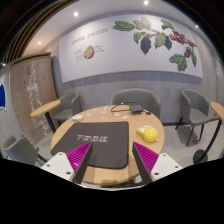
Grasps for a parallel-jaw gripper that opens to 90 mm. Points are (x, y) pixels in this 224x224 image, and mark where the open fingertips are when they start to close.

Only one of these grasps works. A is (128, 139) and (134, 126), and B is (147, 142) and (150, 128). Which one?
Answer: B

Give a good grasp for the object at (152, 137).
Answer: [[141, 139], [159, 134]]

